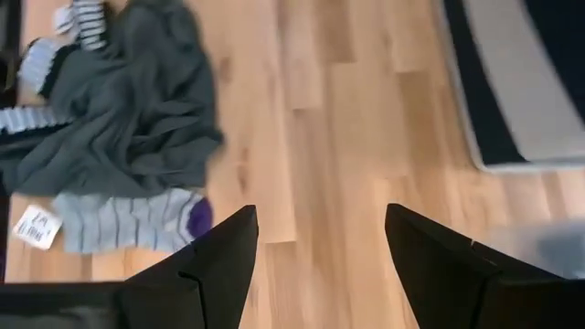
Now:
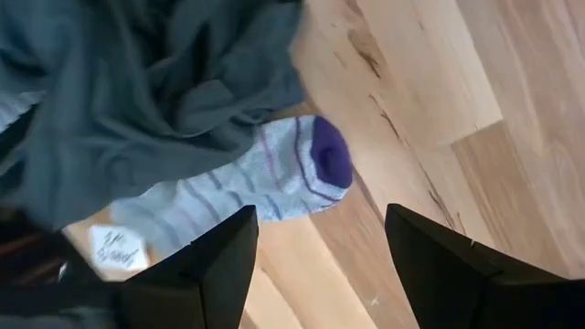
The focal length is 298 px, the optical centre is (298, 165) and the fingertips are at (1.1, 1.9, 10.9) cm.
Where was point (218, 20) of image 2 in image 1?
[179, 132]
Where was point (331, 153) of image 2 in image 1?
[201, 219]
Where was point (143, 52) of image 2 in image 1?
[135, 129]
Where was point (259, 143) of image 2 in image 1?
[165, 195]
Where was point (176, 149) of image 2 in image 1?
[122, 177]
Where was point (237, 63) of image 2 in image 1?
[176, 153]
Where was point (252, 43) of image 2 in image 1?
[188, 149]
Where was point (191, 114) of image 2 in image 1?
[140, 164]
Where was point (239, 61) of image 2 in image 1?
[177, 153]
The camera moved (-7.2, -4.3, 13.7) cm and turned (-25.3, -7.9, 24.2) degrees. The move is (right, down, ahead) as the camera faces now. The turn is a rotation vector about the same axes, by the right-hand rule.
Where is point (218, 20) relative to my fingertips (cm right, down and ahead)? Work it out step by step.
Match in image 1: (179, 132)
Lens distortion: small
Without the rotation = (179, 132) rotated by (25.3, 7.9, -24.2) degrees = (181, 43)
Disparity in x = 181 − 218 = -37 px
Pixels from centre = 181 − 298 = -117 px
Depth = (focal length × move right − pixels from centre × move ahead) / disparity = (298 × (-7.2) − (-117) × 13.7) / (-37) = (-2145.6 − (-1602.9)) / (-37) = -542.7 / (-37) = 14.7 cm
Right of the camera = (x − centre x) × depth / focal length = (218 − 298) × 14.7 / 298 = -3.9 cm
Down from the camera = (y − centre y) × depth / focal length = (20 − 165) × 14.7 / 298 = -7.2 cm
From the fingertips = (right, down, depth) − fingertips = (-3.9, -7.2, 14.7) − (1.1, 1.9, 10.9) = (-5.0, -9.1, 3.8) cm
Between the fingers? no
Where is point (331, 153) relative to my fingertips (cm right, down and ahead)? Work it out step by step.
Match in image 1: (201, 219)
Lens distortion: small
Without the rotation = (201, 219) rotated by (25.3, 7.9, -24.2) degrees = (247, 115)
Disparity in x = 247 − 331 = -84 px
Pixels from centre = 247 − 298 = -51 px
Depth = (focal length × move right − pixels from centre × move ahead) / disparity = (298 × (-7.2) − (-51) × 13.7) / (-84) = (-2145.6 − (-698.7)) / (-84) = -1446.9 / (-84) = 17.2 cm
Right of the camera = (x − centre x) × depth / focal length = (331 − 298) × 17.2 / 298 = 1.9 cm
Down from the camera = (y − centre y) × depth / focal length = (153 − 165) × 17.2 / 298 = -0.7 cm
From the fingertips = (right, down, depth) − fingertips = (1.9, -0.7, 17.2) − (1.1, 1.9, 10.9) = (0.8, -2.6, 6.3) cm
Between the fingers? no
